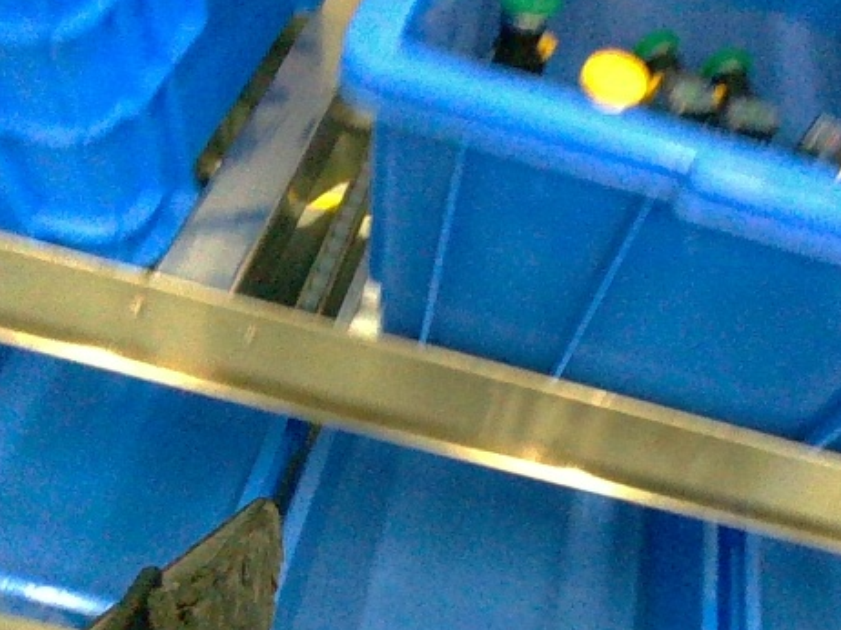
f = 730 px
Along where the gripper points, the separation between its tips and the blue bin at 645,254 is 0.17 metres.
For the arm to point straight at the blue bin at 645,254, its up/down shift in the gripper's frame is 0.03 metres down.
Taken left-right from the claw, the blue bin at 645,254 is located 0.04 metres right.
